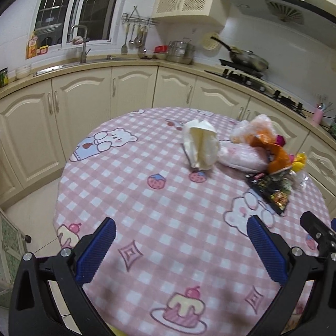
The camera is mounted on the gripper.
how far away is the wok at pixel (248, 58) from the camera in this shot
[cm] 83.4 centimetres.
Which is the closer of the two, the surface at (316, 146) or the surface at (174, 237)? The surface at (174, 237).
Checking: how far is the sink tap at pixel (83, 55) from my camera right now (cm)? 96.0 centimetres.
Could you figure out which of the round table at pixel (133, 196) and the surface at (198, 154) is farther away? The surface at (198, 154).
